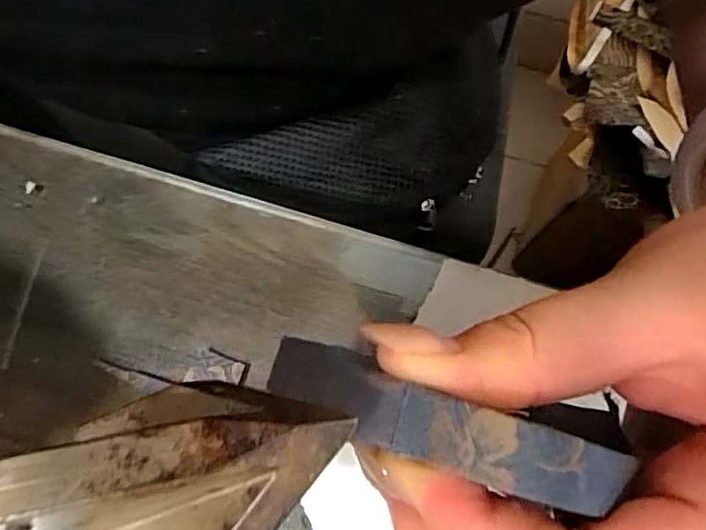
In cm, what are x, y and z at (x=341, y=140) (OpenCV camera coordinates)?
(-0.6, -6.6, 32.5)

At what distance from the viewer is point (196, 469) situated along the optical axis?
3.59 inches

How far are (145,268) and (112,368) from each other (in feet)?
0.14

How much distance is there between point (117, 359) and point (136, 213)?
2.48 inches

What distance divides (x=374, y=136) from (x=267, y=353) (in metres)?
0.14

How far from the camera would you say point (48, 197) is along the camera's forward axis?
26.2 cm

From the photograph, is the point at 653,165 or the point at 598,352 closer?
the point at 598,352

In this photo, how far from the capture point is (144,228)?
0.844 ft

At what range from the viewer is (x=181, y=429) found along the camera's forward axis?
9.4cm

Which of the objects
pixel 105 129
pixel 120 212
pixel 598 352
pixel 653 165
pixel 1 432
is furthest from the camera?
pixel 653 165

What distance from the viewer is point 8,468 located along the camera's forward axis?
8.9cm

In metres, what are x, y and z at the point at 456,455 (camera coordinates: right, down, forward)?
(0.018, 0.033, 0.104)

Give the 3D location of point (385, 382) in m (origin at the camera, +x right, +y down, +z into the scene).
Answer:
(0.006, 0.022, 0.113)

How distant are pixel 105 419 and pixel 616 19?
0.76m

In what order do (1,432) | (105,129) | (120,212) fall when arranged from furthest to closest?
(105,129), (120,212), (1,432)

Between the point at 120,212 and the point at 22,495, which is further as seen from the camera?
the point at 120,212

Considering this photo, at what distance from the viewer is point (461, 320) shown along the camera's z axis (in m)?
0.25

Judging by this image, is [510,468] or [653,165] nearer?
[510,468]

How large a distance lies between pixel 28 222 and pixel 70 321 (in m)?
0.05

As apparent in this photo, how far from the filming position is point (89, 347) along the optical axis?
24.0cm

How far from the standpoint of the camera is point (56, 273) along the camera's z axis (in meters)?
0.25

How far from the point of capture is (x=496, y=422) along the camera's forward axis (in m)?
0.10
